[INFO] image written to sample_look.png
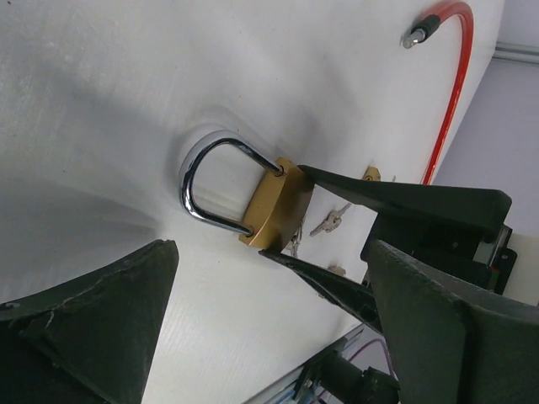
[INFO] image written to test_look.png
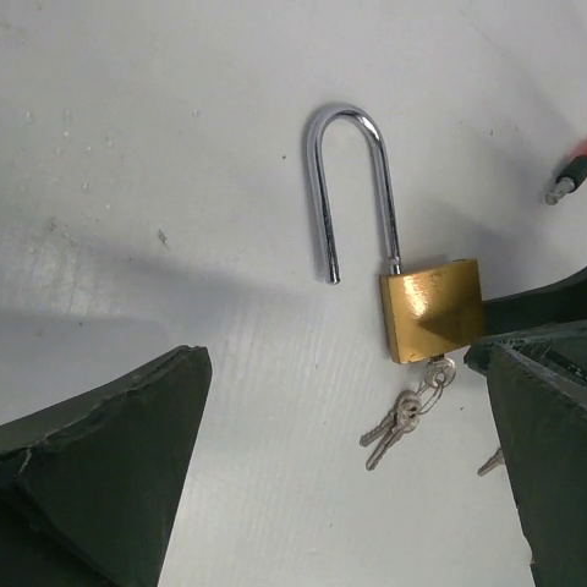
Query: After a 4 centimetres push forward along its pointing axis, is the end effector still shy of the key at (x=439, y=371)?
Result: yes
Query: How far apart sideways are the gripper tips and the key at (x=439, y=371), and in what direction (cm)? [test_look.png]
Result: right: 5.3 centimetres
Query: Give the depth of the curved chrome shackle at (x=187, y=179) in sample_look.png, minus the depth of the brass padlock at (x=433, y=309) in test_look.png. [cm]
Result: -9.2 centimetres
